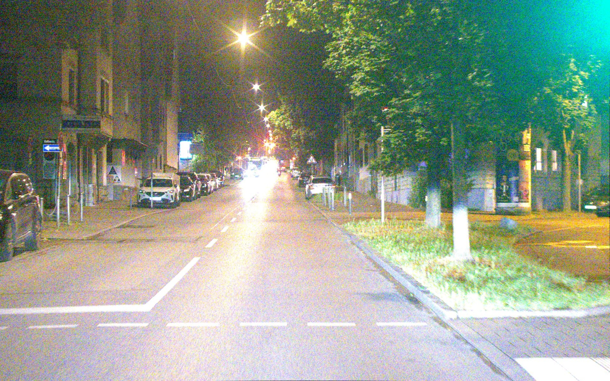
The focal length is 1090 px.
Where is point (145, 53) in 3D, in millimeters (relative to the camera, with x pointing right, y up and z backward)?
(-9948, 8357, -68583)

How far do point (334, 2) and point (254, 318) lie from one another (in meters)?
7.92

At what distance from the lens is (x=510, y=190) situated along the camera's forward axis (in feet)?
145

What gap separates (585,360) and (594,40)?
8306mm

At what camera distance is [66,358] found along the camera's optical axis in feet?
29.8

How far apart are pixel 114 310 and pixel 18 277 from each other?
5.17 m

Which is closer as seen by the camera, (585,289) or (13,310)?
(13,310)

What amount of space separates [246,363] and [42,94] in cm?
3828

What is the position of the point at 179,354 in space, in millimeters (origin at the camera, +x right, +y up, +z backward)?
(-1040, -1411, -9184)

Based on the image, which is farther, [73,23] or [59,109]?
[59,109]

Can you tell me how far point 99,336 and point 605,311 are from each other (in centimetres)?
507

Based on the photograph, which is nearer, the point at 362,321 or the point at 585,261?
the point at 362,321

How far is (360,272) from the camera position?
16866 mm

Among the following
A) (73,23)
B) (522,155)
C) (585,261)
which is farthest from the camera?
(522,155)

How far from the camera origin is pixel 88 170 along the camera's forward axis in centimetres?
4889

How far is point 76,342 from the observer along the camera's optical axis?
995 centimetres

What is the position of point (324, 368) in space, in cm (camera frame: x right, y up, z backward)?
(17, -144, -867)

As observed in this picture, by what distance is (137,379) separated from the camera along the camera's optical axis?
26.9ft

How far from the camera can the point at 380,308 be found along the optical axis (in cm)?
1256

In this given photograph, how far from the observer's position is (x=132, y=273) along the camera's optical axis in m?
17.1

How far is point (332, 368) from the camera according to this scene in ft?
28.2

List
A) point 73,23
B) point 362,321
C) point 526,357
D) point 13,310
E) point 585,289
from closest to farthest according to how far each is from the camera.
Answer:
point 526,357, point 362,321, point 13,310, point 585,289, point 73,23

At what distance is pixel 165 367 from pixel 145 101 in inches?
2441
